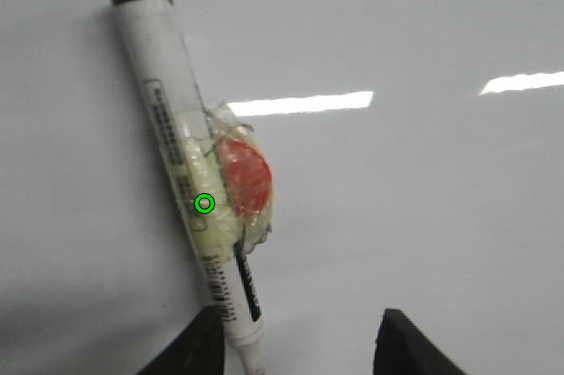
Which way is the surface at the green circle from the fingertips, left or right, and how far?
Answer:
left 1.1 inches
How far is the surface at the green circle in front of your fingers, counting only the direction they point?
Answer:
about 1.3 inches
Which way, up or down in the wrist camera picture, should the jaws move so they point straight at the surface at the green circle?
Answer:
up
